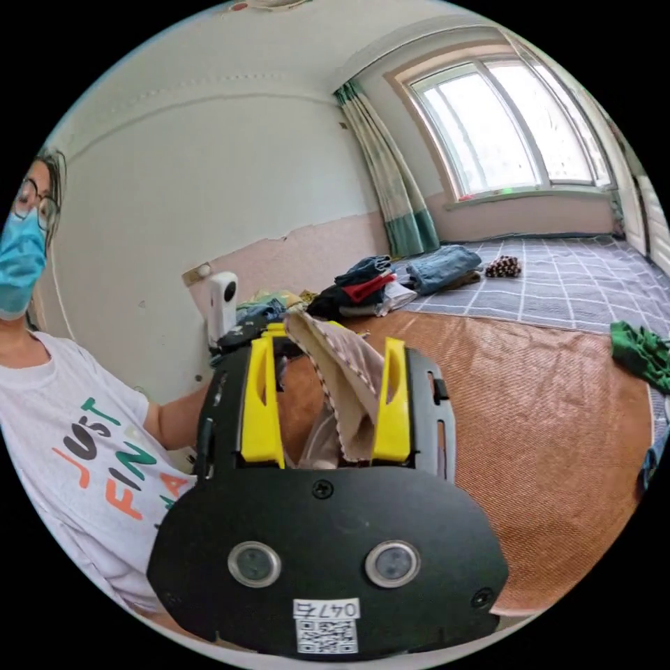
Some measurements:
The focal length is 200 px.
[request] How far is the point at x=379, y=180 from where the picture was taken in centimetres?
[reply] Approximately 168.1 cm.
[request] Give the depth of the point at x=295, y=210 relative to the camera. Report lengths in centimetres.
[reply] Approximately 139.3 cm.
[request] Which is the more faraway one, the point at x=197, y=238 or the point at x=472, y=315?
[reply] The point at x=197, y=238.
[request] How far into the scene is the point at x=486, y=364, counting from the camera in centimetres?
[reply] Approximately 40.5 cm.
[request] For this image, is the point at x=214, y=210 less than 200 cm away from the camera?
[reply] Yes.
